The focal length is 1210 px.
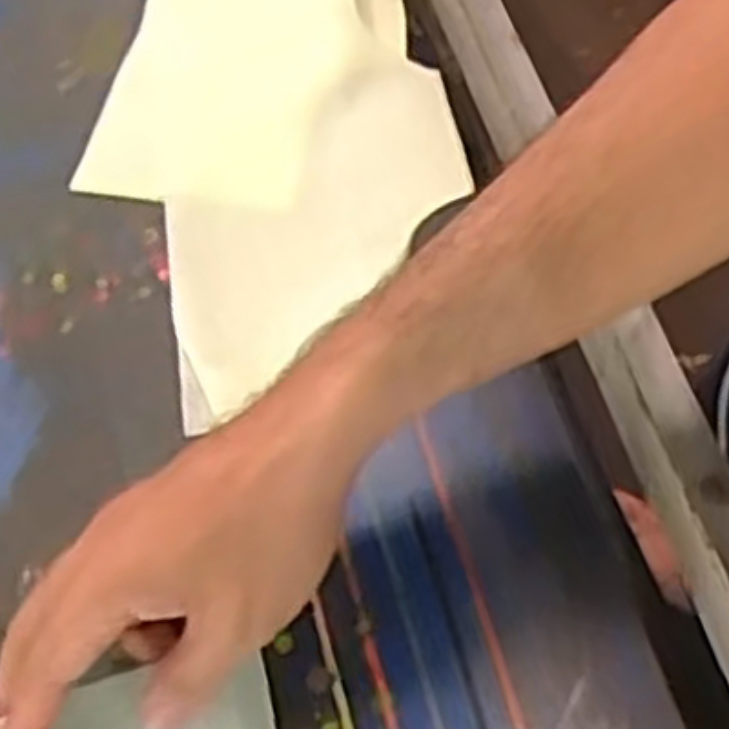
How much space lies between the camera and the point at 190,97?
2.062ft

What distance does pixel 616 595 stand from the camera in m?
0.52

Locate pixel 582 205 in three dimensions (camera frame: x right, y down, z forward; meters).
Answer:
(0.078, -0.057, 0.423)

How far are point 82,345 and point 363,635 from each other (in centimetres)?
19.3

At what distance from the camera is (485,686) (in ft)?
1.62

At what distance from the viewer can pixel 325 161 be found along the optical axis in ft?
2.05

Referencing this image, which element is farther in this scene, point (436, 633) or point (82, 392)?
point (82, 392)

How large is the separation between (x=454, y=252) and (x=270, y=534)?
0.12 metres

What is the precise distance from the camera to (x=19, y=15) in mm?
672

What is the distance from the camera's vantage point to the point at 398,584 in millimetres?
515

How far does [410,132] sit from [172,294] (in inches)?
6.27

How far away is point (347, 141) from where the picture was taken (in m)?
0.63

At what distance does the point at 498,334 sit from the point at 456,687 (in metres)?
0.15

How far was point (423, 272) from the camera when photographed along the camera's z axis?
16.99 inches

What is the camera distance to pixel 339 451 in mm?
430

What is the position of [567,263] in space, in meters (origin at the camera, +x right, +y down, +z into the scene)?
(0.074, -0.037, 0.432)

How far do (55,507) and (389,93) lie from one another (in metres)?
0.27

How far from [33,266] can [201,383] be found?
11.3cm

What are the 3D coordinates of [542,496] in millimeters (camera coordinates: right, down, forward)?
(80, 57, 543)
